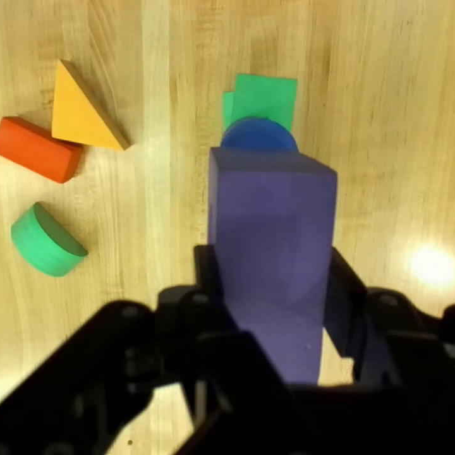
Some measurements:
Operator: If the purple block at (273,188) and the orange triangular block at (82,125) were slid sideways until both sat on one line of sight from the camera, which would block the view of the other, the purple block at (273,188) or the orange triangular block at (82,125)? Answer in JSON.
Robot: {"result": "the purple block"}
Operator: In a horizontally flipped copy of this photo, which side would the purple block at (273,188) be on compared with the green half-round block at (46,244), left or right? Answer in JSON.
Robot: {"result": "left"}
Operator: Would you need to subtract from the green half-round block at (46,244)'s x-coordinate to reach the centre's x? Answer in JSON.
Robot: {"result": "no"}
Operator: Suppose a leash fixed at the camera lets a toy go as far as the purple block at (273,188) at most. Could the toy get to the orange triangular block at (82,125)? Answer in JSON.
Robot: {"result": "no"}
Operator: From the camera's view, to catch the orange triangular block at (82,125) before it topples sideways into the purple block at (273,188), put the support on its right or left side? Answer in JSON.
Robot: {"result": "right"}
